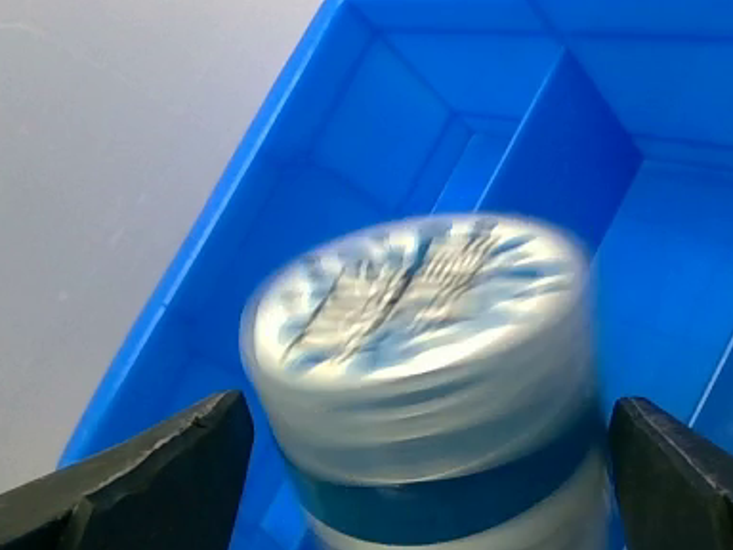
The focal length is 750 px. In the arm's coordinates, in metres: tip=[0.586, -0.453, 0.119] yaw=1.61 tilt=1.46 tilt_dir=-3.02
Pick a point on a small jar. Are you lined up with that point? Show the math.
Small jar: pixel (428, 474)
Spot straight below the gripper: (426, 412)
Offset right in the picture ≈ 0.015 m
Offset up in the picture ≈ -0.023 m
Picture right, in the arm's axes = (cos(yaw), sin(yaw)) = (cos(1.61), sin(1.61)) = (-0.039, 0.999)
Picture up, in the arm's axes = (-sin(yaw), cos(yaw)) = (-0.999, -0.039)
Move = offset right · picture right + offset up · picture up = 0.015 · (-0.039, 0.999) + (-0.023) · (-0.999, -0.039) = (0.022, 0.016) m
New position = tip + move = (0.586, -0.453) + (0.022, 0.016) = (0.608, -0.437) m
Distance to move = √(0.022² + 0.016²) = 0.027 m
Lined up (within 0.02 m)? 0.027 ≥ 0.02, so no
